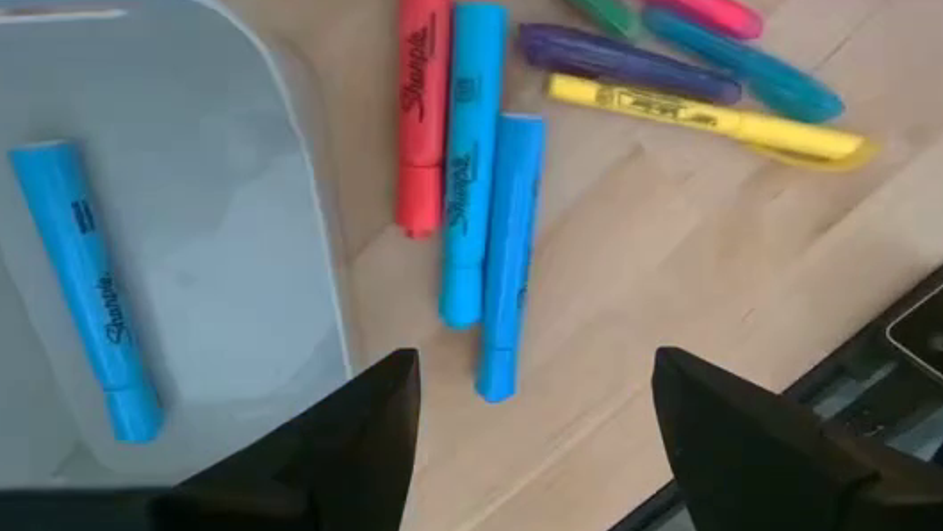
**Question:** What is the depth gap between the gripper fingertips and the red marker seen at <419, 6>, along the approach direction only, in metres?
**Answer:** approx. 0.108 m

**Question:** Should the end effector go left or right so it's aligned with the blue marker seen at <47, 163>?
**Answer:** left

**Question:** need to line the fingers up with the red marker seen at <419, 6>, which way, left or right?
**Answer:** left

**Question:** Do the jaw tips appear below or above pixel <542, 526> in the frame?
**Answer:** above

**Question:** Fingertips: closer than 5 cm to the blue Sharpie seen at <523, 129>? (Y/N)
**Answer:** N

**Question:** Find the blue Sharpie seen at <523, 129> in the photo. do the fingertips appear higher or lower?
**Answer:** lower

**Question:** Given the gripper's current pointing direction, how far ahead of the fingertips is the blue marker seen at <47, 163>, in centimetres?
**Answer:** approx. 9.4 cm

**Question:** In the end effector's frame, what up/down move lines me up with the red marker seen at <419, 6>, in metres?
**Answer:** up by 0.075 m

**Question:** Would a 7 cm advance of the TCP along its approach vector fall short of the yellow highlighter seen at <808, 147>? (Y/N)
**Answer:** Y

